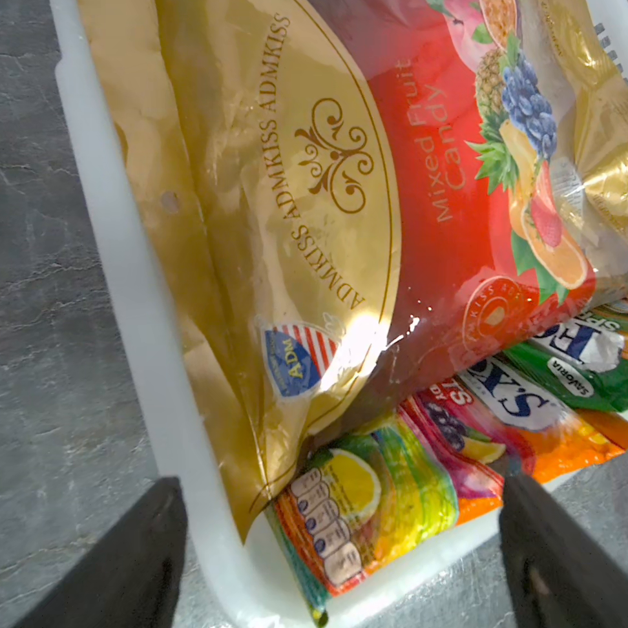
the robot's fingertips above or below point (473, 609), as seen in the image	above
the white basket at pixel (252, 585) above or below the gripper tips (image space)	below
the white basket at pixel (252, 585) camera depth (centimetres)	13.6
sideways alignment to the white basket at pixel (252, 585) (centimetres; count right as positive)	-2.7
